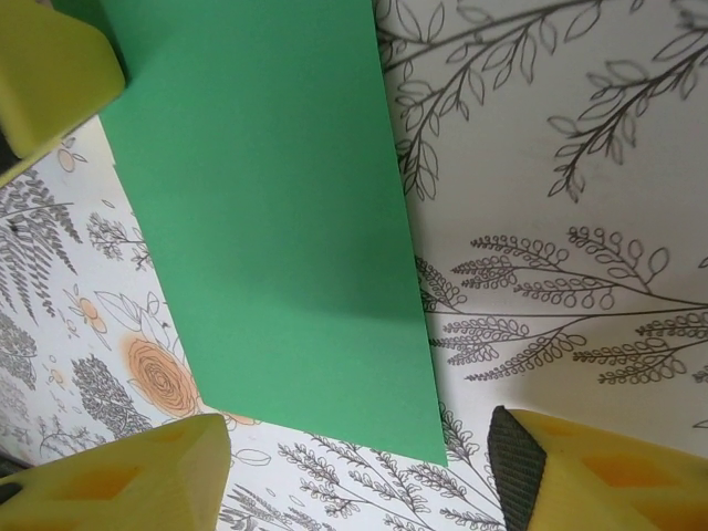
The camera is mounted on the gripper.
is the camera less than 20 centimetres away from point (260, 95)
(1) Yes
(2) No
1

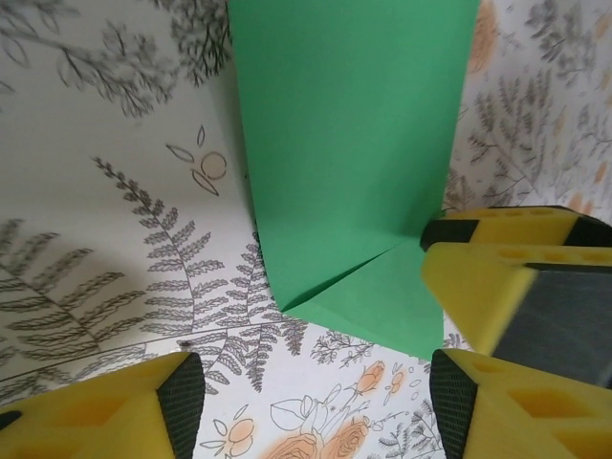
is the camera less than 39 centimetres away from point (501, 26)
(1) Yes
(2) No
1

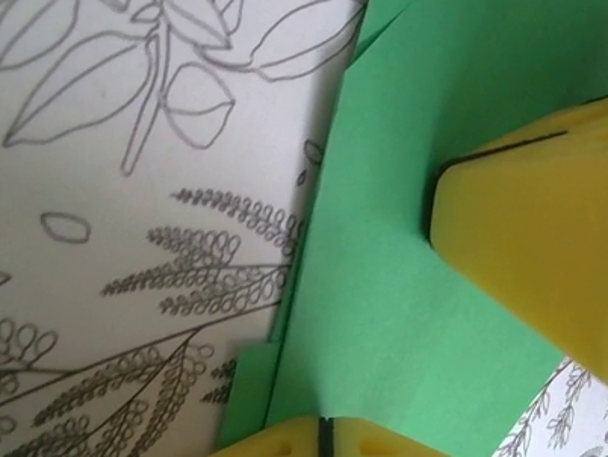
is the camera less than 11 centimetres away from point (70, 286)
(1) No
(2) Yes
2

